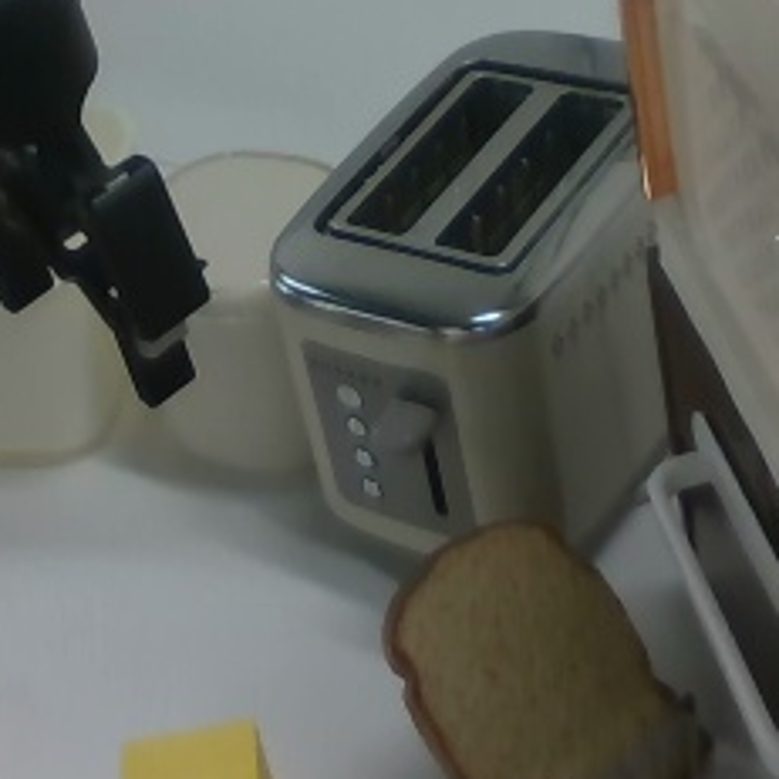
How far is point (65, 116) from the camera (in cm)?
66.8
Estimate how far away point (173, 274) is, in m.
0.681
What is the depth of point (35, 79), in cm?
65.5
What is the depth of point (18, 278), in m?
0.782
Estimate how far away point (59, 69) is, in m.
0.662
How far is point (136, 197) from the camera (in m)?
0.656
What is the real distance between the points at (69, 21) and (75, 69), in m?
0.016
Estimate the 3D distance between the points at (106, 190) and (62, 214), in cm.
3.4
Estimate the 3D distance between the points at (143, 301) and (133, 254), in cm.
1.7
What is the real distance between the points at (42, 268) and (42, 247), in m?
0.096
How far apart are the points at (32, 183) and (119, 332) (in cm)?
5.9
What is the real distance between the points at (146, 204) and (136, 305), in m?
0.034
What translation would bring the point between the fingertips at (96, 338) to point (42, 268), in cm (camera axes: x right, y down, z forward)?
-2.2, -2.4, 3.0
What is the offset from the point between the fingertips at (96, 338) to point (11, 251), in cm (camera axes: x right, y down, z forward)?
-3.3, -3.2, 1.8
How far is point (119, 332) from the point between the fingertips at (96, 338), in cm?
6.6
